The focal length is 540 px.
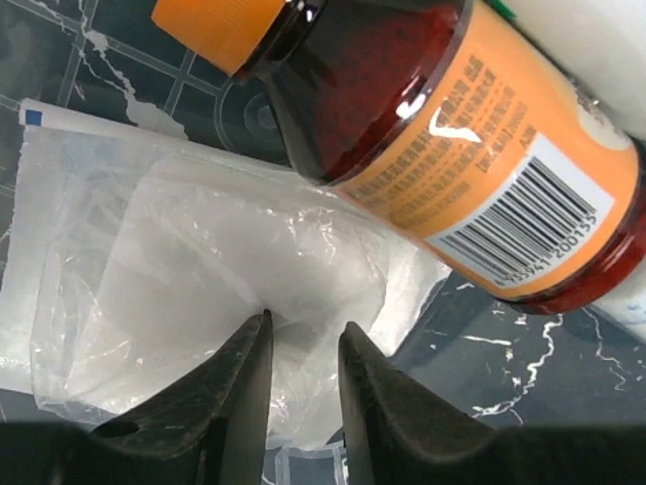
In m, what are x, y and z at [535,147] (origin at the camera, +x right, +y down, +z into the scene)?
(0.035, -0.016, 0.091)

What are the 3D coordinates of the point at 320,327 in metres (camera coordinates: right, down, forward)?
(-0.001, 0.025, 0.160)

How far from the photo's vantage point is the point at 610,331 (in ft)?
0.60

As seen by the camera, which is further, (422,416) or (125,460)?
(422,416)

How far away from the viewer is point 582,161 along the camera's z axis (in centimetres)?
9.4

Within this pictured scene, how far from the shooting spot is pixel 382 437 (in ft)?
0.23

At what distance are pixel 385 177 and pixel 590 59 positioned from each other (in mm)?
42

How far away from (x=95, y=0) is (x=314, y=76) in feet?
0.18

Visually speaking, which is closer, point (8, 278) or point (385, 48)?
point (385, 48)

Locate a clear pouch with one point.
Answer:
[154, 272]

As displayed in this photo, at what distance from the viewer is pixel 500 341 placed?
0.18 metres

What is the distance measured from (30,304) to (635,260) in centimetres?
14.9

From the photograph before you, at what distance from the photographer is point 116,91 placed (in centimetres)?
12.1

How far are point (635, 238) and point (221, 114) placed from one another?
0.09 meters

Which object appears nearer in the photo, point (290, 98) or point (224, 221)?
point (290, 98)

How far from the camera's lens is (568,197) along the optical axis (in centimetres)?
9.6

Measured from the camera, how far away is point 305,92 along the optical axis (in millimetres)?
91

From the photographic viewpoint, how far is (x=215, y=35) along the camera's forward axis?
8.5 centimetres
